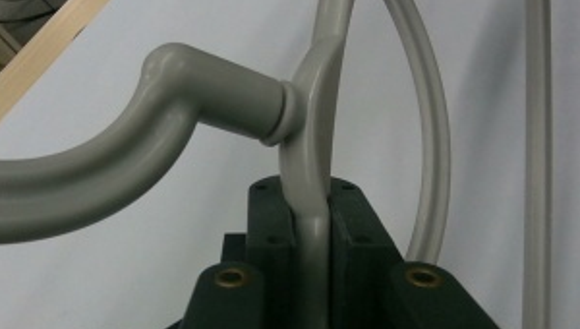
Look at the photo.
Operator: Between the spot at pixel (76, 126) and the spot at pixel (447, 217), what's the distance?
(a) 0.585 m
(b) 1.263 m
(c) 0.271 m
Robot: c
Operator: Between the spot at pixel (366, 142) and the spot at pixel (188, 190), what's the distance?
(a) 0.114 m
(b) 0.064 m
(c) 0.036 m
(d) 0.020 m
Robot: a
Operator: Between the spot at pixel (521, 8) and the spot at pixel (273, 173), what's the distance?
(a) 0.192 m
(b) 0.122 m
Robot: a
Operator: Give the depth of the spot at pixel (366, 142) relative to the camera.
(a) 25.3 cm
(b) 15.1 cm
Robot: a
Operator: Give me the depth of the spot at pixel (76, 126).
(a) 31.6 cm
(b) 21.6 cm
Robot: a
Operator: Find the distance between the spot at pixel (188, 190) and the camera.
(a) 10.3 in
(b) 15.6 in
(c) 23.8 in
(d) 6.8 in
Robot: a
